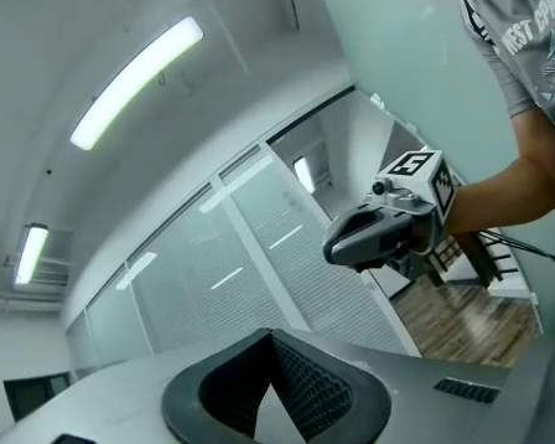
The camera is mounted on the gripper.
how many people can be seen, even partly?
one

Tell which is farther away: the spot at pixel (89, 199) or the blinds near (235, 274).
spot at pixel (89, 199)

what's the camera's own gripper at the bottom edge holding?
It doesn't appear to be holding anything.

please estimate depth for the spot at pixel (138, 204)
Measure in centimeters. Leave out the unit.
177

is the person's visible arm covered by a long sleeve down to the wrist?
no

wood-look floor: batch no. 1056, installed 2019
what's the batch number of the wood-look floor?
1056

